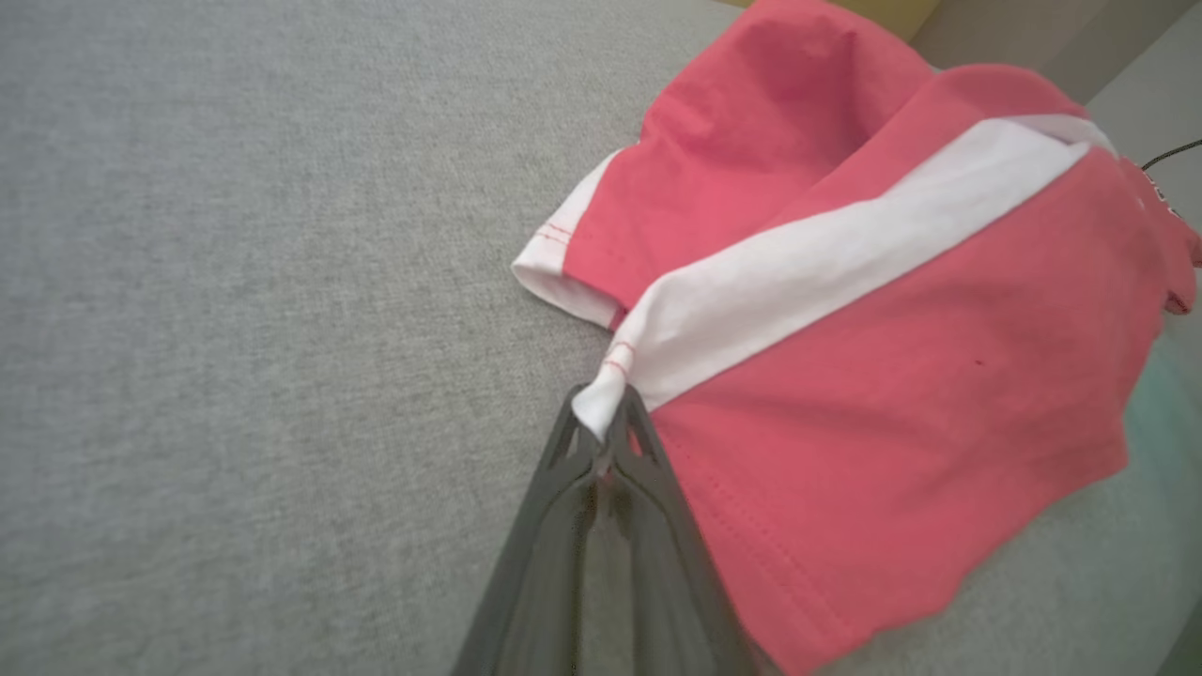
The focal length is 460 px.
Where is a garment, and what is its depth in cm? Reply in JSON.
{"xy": [874, 254], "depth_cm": 12.1}
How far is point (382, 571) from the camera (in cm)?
8.6
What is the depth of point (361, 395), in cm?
9.9
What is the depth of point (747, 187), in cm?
16.6
